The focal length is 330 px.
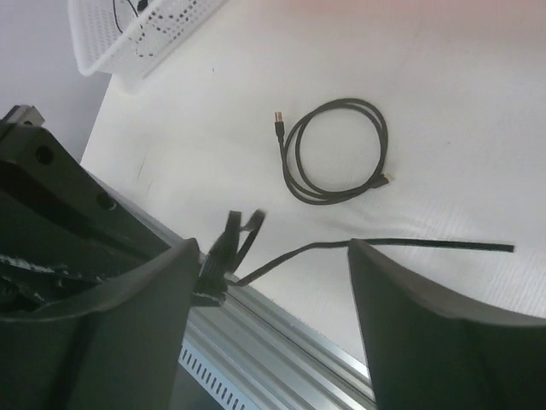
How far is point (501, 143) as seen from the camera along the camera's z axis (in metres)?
0.336

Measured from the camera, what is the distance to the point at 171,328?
0.111 metres

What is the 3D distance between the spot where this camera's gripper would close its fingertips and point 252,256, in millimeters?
319

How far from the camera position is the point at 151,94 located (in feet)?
2.051

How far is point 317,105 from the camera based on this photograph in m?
0.447

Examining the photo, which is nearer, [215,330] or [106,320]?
[106,320]

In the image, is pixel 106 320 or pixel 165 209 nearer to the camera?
pixel 106 320

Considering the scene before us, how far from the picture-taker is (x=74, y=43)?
1.937 feet

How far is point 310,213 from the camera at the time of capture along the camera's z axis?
0.428 meters

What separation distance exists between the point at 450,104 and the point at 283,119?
21.1 cm

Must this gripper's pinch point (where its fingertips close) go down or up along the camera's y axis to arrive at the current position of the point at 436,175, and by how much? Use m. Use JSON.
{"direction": "up", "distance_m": 0.048}

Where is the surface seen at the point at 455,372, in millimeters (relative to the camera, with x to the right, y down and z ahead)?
(33, 32, 61)

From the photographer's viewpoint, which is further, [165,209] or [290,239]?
[165,209]

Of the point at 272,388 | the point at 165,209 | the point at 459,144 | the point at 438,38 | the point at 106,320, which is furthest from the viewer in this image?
the point at 165,209

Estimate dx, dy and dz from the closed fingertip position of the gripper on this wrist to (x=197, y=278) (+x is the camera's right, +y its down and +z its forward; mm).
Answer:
(-38, 20, 13)

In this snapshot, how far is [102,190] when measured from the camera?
0.144 m

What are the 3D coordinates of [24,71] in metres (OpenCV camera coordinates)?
(-0.501, -0.258, 0.645)

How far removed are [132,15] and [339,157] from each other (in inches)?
21.95

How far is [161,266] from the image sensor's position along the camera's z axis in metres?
0.105

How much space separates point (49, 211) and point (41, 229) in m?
0.011

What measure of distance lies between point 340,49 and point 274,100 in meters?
0.113

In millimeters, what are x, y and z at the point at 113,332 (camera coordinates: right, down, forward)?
(-37, 29, 72)

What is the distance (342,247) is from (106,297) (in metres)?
0.343

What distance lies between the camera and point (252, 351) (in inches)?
17.32

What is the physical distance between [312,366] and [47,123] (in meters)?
0.725

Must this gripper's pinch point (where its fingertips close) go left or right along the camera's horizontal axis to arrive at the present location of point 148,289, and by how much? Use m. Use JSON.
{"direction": "left", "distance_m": 0.035}

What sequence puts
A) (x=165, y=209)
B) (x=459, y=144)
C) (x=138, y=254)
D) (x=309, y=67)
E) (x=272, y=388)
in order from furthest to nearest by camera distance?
(x=165, y=209)
(x=309, y=67)
(x=272, y=388)
(x=459, y=144)
(x=138, y=254)
